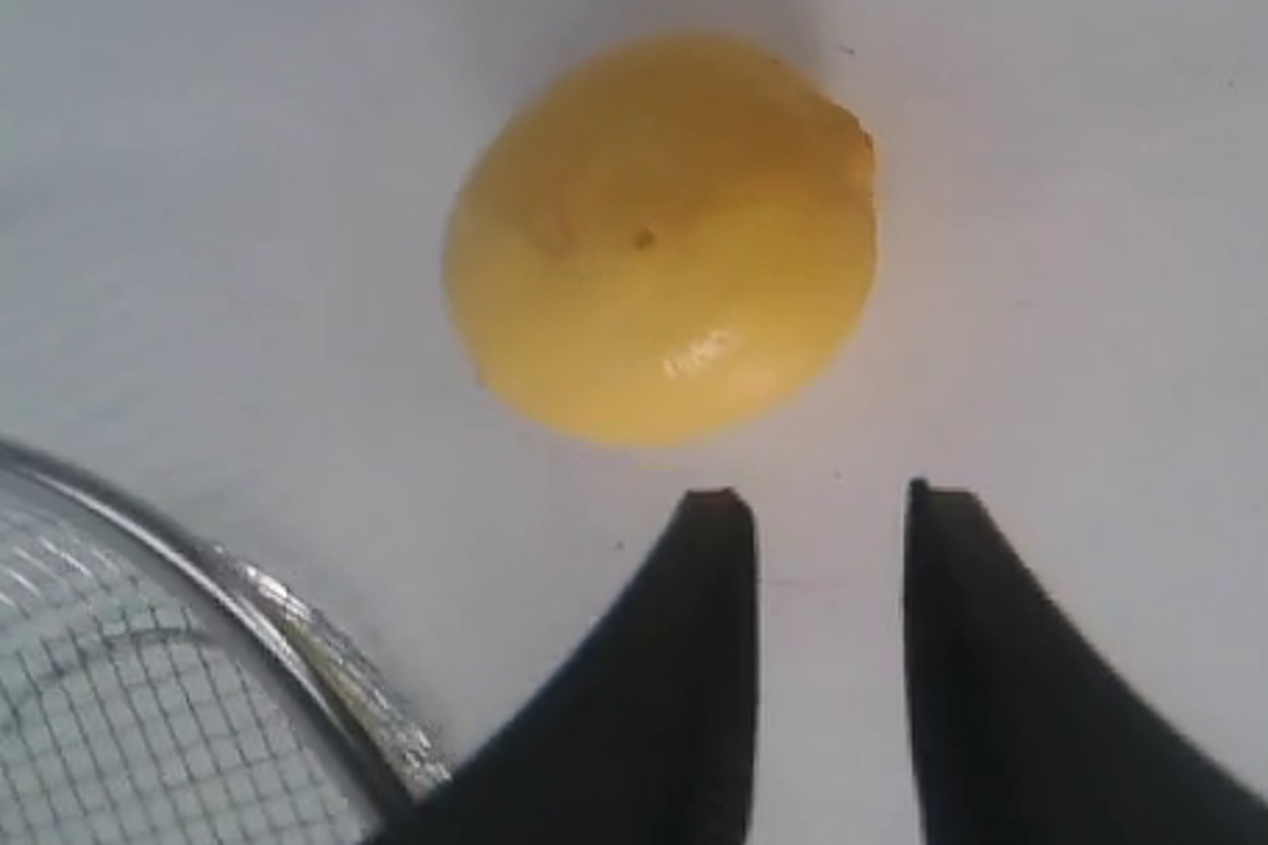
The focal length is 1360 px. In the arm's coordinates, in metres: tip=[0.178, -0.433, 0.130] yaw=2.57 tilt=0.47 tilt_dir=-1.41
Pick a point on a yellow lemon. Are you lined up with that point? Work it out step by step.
Yellow lemon: pixel (660, 234)
Where the gripper would land: (1029, 420)
Gap right in the picture ≈ -0.034 m
Gap up in the picture ≈ 0.031 m
Picture right, in the arm's axes = (cos(yaw), sin(yaw)) = (cos(2.57), sin(2.57)) = (-0.841, 0.541)
Picture up, in the arm's axes = (-sin(yaw), cos(yaw)) = (-0.541, -0.841)
Move = gap right · picture right + gap up · picture up = -0.034 · (-0.841, 0.541) + 0.031 · (-0.541, -0.841) = (0.012, -0.044) m
Goal = tip + move = (0.178, -0.433) + (0.012, -0.044) = (0.190, -0.477) m
Distance to move = √(0.012² + (-0.044)²) = 0.046 m
Lined up (within 0.02 m)? 0.046 ≥ 0.02, so no
